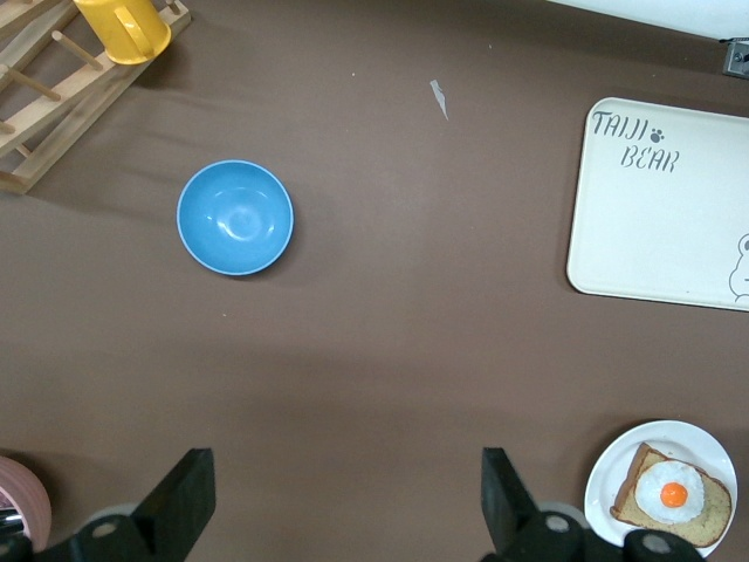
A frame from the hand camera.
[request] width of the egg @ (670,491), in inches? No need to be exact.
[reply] ~4 in
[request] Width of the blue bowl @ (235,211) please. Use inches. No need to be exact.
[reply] ~5 in
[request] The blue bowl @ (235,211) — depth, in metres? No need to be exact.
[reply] ~0.56 m
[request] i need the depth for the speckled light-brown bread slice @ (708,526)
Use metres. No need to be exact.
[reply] ~0.61 m
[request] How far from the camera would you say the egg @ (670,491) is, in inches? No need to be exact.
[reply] ~24 in
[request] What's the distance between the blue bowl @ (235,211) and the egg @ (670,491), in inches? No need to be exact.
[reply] ~27 in
